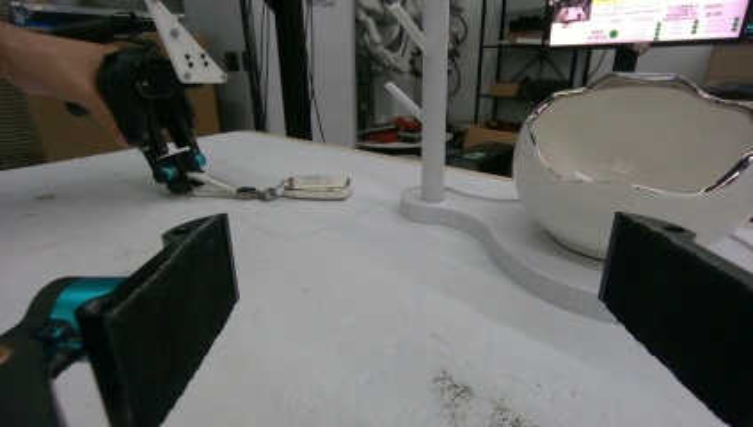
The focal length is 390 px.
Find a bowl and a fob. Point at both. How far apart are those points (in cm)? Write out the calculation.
Bowl: at (634, 146), depth ≈ 25.3 cm
Fob: at (322, 187), depth ≈ 38.1 cm
Gap in the image plane ≈ 22.4 cm
Depth gap = 38.1 − 25.3 = 12.8 cm
Straight-line distance = √(gap in the image plane² + depth gap²) = √(22.4² + 12.8²) = 25.8 cm
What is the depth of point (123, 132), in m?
0.351
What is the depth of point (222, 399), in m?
0.162
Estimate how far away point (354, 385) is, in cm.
16.8
